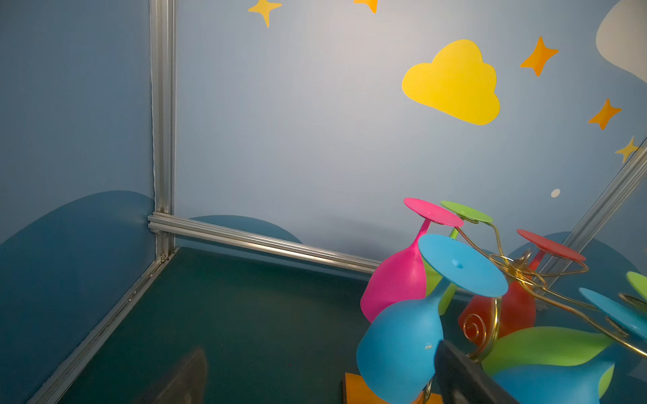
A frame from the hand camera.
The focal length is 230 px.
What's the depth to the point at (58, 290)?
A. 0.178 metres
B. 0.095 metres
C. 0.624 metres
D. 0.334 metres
D. 0.334 metres
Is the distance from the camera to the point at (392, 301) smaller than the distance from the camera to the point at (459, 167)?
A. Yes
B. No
A. Yes
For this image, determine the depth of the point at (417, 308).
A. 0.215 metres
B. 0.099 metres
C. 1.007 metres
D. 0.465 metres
A. 0.215 metres
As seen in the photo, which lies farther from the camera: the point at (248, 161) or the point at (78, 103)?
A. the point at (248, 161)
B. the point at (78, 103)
A. the point at (248, 161)
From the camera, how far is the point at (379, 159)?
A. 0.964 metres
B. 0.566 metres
B. 0.566 metres
